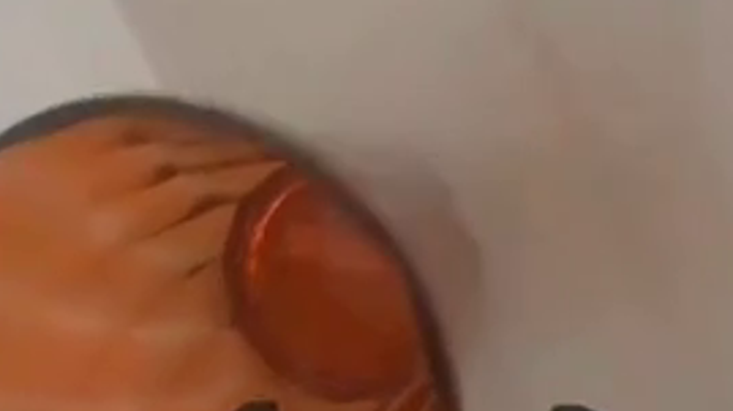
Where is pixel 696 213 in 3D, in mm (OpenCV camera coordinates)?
(76, 2, 208)

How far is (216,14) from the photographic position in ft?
0.76

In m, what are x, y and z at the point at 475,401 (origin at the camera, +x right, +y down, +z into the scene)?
(0.028, 0.050, 0.225)

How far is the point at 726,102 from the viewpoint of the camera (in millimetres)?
204

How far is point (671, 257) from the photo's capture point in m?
0.21

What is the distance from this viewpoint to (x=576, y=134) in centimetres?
21.3

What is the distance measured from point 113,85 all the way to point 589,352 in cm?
14.2

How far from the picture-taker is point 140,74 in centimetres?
23.9

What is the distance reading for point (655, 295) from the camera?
0.21 m

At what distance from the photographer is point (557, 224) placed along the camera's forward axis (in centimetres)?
21.6

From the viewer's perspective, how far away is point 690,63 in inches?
8.09

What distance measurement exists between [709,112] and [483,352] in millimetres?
77

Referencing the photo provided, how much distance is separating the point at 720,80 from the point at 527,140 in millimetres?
44

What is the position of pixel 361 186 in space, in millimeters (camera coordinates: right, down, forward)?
(-1, -4, 227)

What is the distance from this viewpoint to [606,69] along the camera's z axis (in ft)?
0.69

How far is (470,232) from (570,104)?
0.126 ft

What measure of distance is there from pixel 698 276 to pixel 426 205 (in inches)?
2.62

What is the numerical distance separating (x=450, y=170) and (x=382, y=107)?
0.02m
